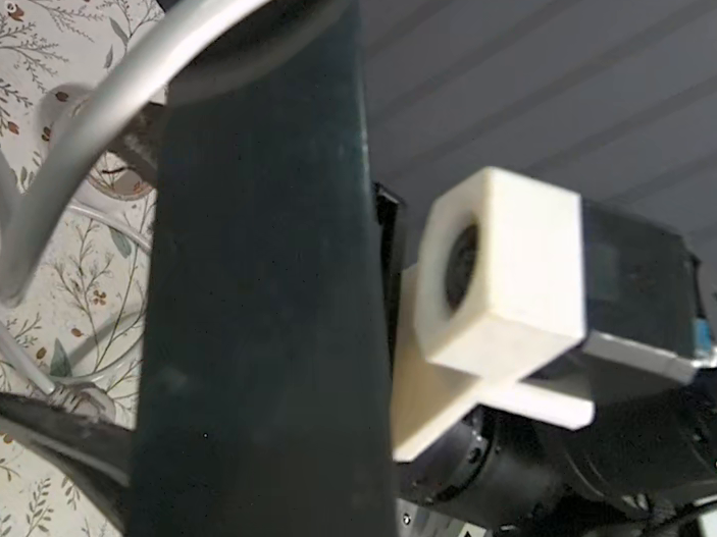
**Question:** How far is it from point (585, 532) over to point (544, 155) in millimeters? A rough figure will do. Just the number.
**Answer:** 414

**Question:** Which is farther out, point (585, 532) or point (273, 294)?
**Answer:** point (585, 532)

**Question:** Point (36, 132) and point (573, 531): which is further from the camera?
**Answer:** point (36, 132)

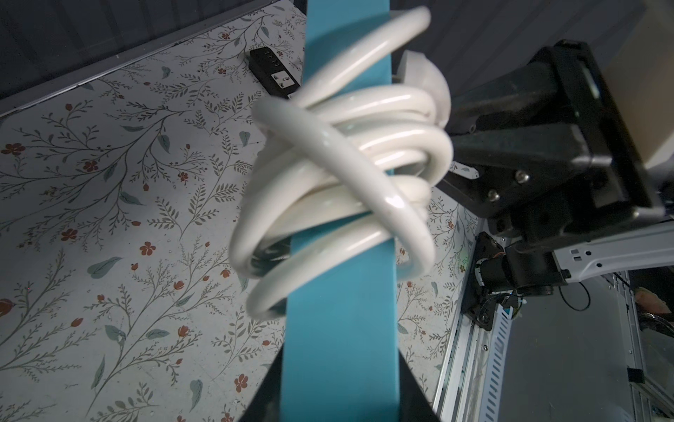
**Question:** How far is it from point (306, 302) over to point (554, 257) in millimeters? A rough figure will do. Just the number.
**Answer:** 476

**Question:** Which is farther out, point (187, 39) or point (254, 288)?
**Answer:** point (187, 39)

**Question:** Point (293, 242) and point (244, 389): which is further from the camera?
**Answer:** point (244, 389)

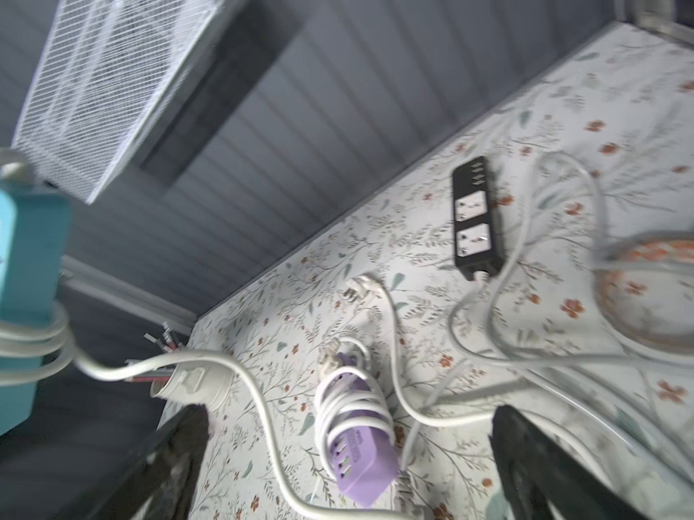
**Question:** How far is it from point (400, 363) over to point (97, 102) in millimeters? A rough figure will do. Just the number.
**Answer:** 530

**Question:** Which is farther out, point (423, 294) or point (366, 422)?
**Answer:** point (423, 294)

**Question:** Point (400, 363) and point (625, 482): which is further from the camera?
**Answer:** point (400, 363)

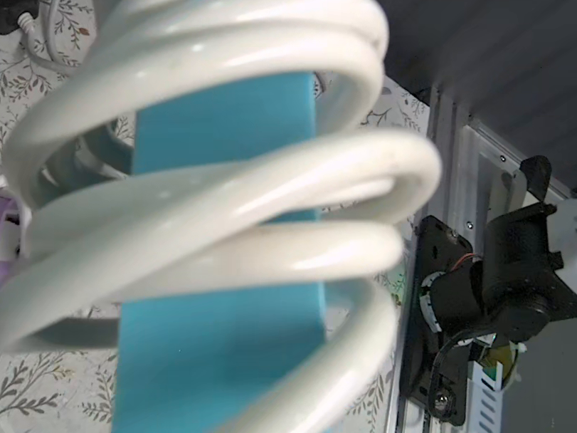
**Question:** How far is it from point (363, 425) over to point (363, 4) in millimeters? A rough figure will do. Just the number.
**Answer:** 414

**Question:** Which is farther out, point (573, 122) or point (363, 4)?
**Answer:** point (573, 122)

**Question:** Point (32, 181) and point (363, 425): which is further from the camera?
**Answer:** point (363, 425)

